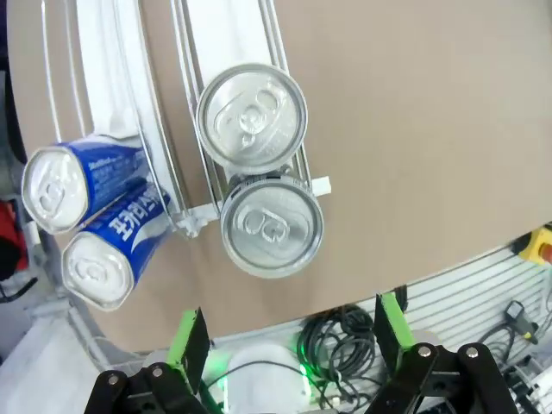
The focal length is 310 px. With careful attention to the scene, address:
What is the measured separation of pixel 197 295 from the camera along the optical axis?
0.334 metres

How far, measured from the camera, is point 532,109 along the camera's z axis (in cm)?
30.6

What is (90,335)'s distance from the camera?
1365 mm

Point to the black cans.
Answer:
(272,226)

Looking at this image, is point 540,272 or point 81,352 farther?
point 81,352

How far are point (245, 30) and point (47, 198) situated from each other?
21.9 centimetres

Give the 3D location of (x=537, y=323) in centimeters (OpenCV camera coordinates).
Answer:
(71.5, 28.0, 63.1)

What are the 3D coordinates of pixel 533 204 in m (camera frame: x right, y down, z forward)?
(0.369, -0.027, 0.353)

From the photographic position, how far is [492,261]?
0.543 metres

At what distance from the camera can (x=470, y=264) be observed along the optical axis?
0.536 meters

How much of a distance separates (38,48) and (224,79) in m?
0.280

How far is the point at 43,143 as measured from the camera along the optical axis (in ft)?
0.848

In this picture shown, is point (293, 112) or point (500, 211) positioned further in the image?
point (500, 211)

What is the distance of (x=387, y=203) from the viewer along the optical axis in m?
0.325

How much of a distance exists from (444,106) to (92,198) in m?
0.341

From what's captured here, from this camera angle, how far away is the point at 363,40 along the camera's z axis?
26.7 centimetres

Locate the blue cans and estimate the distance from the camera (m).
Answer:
[76, 177], 0.147 m

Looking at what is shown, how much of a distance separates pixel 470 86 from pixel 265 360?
1.626ft

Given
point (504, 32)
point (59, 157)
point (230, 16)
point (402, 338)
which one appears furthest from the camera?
point (504, 32)
